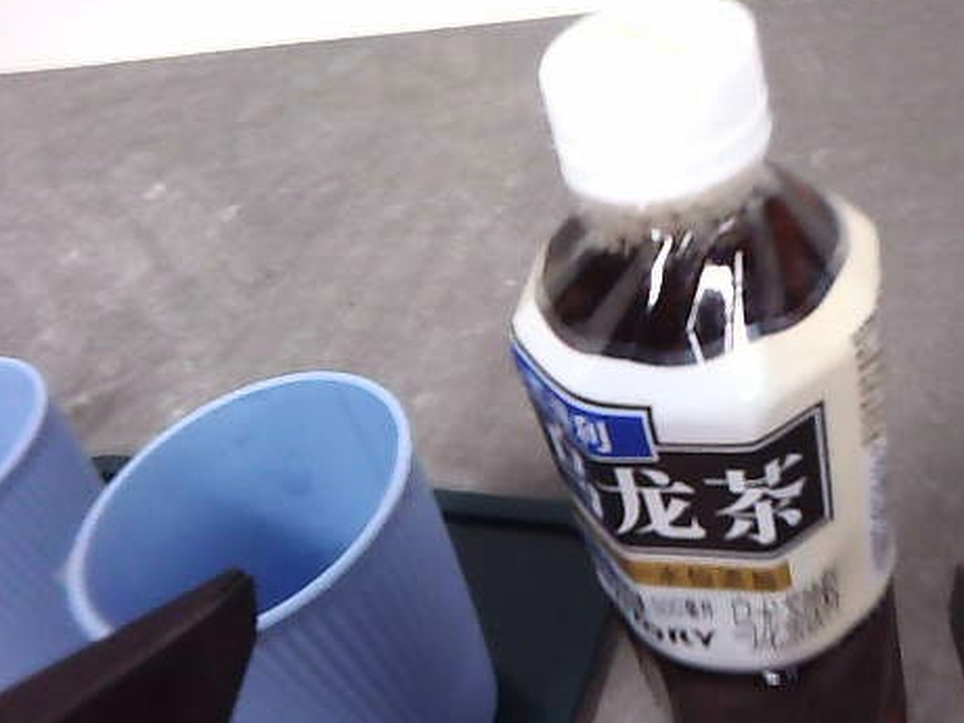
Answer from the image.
1. How wide is the cap seen at (652, 89), for grasping purposes (m)?
0.03m
2. How far away from the viewer does the cap seen at (652, 89) sit (m)?
0.12m
